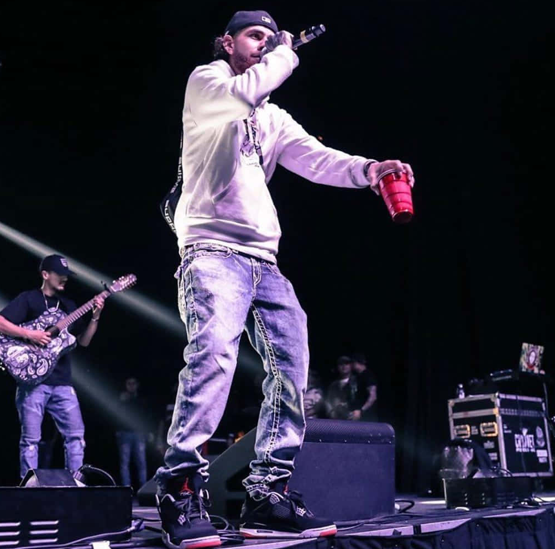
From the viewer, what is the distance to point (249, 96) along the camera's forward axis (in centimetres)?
205

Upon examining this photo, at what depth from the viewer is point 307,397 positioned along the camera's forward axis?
718 centimetres

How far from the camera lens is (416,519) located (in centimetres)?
257

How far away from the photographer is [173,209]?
2450mm

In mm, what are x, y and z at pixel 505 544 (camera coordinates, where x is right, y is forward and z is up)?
(969, 2747, -1148)

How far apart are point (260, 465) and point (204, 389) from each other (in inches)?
15.5

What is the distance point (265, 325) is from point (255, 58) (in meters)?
1.00

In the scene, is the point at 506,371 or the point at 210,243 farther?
the point at 506,371

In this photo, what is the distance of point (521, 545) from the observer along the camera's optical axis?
9.28ft

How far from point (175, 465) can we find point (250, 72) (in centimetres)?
128

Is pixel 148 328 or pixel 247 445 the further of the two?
pixel 148 328

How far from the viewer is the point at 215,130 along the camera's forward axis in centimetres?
231

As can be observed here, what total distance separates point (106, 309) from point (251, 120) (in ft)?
25.8

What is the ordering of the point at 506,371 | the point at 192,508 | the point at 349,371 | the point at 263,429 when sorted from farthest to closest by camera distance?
1. the point at 349,371
2. the point at 506,371
3. the point at 263,429
4. the point at 192,508

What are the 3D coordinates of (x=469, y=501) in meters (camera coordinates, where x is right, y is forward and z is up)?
(0.99, 3.31, -1.17)

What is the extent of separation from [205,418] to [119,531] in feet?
1.41

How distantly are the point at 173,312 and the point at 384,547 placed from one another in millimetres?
7980

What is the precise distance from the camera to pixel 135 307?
9.90m

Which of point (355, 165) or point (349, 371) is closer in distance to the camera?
point (355, 165)

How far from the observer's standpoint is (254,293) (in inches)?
89.4

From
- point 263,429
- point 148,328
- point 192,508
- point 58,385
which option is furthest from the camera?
point 148,328

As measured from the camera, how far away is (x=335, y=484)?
8.49ft

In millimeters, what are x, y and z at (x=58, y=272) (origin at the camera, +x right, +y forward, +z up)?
(-1778, 5134, 16)
